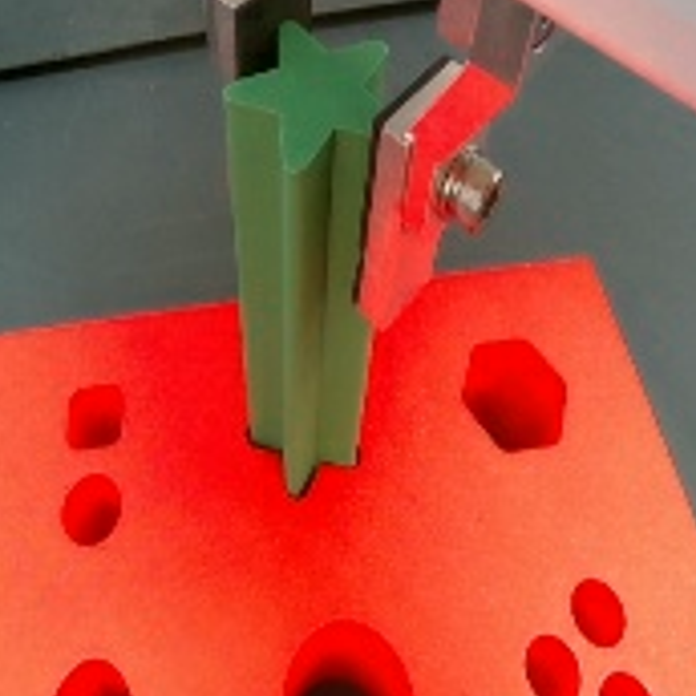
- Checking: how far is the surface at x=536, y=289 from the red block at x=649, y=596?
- 8.6cm
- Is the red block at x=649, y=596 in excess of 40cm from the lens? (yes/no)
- no
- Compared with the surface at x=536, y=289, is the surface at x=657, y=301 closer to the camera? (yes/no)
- no
